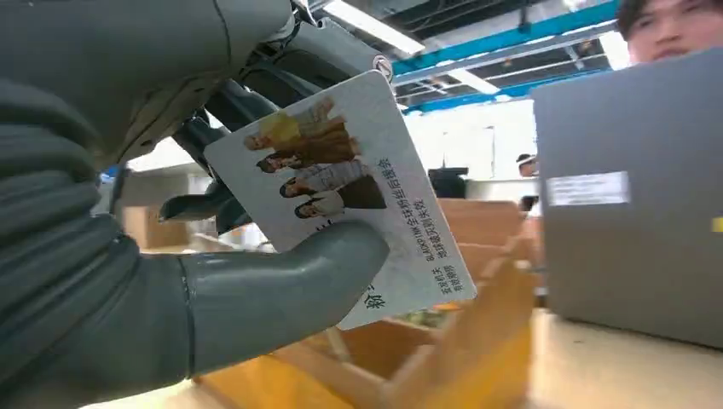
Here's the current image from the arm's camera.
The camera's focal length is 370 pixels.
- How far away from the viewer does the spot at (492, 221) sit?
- The z-distance from the camera to the spot at (492, 221) is 288 mm.
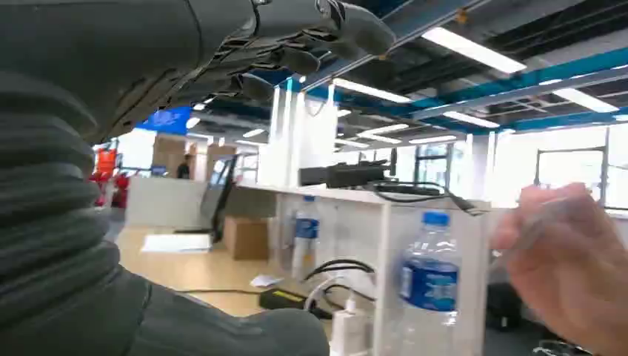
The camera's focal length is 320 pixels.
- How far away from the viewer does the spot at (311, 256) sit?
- The z-distance from the camera to the spot at (311, 256) is 812 mm.
